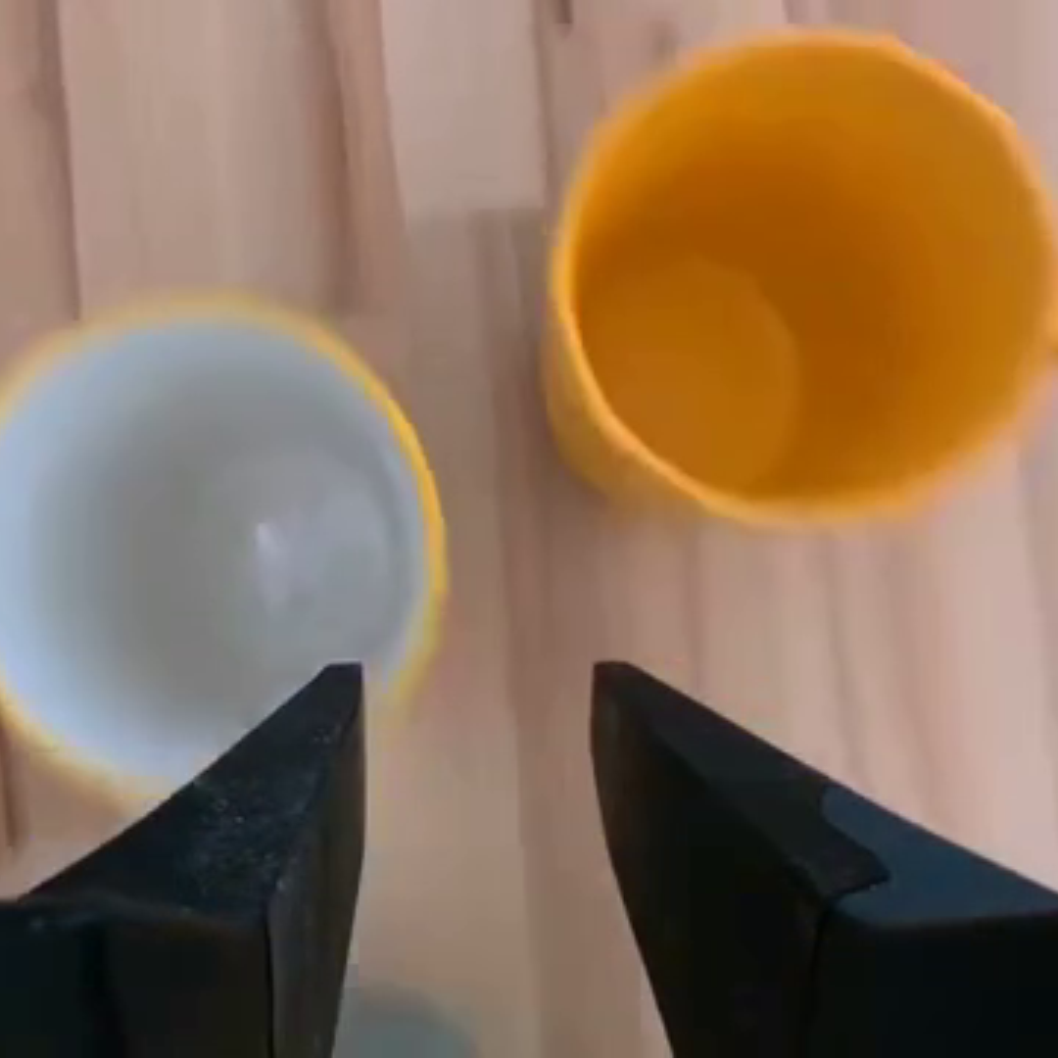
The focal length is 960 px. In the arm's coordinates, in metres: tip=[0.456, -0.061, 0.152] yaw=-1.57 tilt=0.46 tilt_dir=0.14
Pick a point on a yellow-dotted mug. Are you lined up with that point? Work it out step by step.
Yellow-dotted mug: pixel (827, 298)
Where the gripper would land: (473, 655)
Gap right in the picture ≈ 0.087 m
Gap up in the picture ≈ 0.088 m
Picture right, in the arm's axes = (cos(yaw), sin(yaw)) = (cos(-1.57), sin(-1.57)) = (0.001, -1.000)
Picture up, in the arm's axes = (-sin(yaw), cos(yaw)) = (1.000, 0.001)
Move = gap right · picture right + gap up · picture up = 0.087 · (0.001, -1.000) + 0.088 · (1.000, 0.001) = (0.088, -0.087) m
Goal = tip + move = (0.456, -0.061) + (0.088, -0.087) = (0.544, -0.148) m
Length of the move = √(0.088² + (-0.087)²) = 0.124 m
Lined up (within 0.02 m)? 0.124 ≥ 0.02, so no
